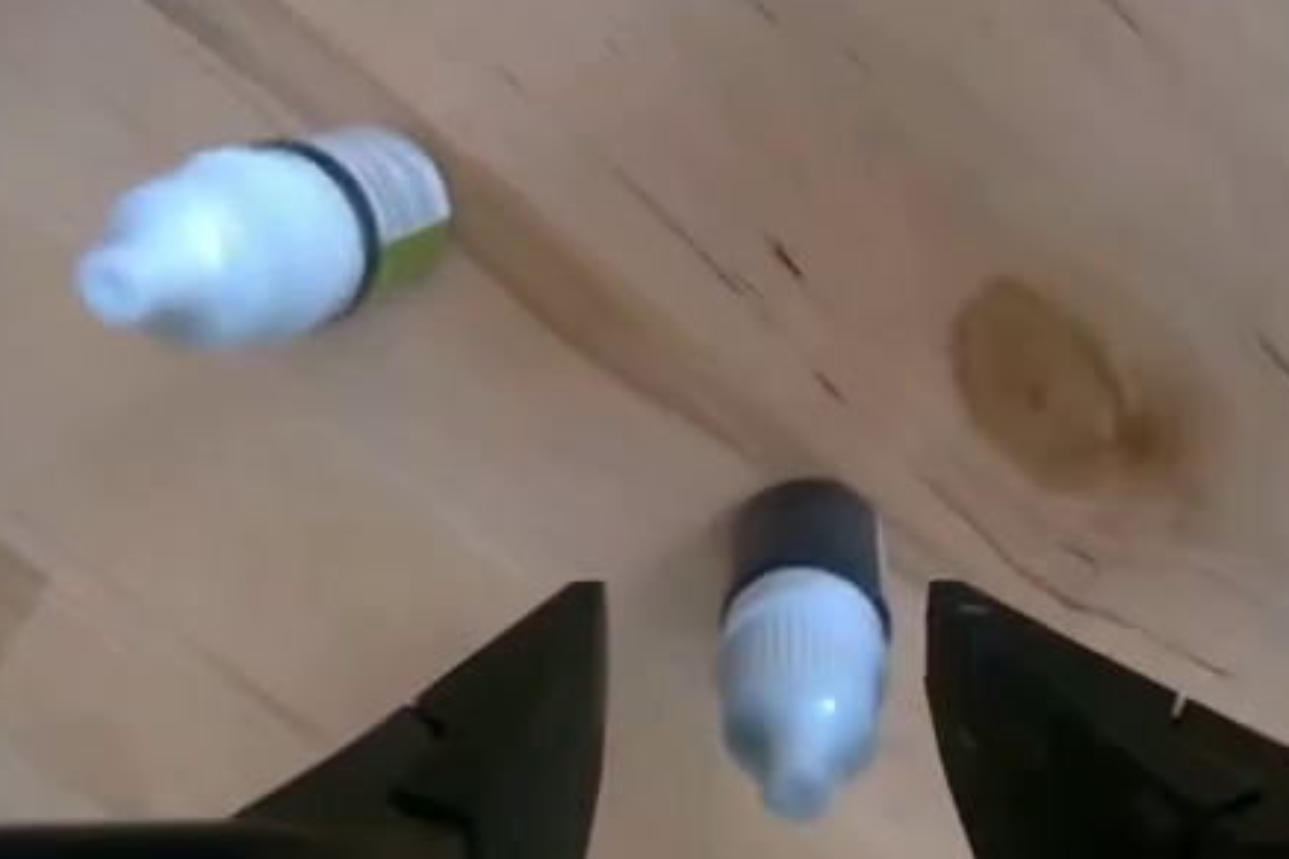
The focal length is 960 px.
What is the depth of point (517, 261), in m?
0.118
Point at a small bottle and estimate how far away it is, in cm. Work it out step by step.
Position in the image: (261, 240)
Endpoints: (249, 147), (279, 339)
Span in pixels = √((279 − 249)² + (339 − 147)²) = 194 px
Physical span ≈ 1.8 cm
Distance from the camera = focal length × physical span / span in pixels = 960 × 1.8 / 194 = 8.9 cm
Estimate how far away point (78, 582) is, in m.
0.146
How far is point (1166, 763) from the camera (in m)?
0.064
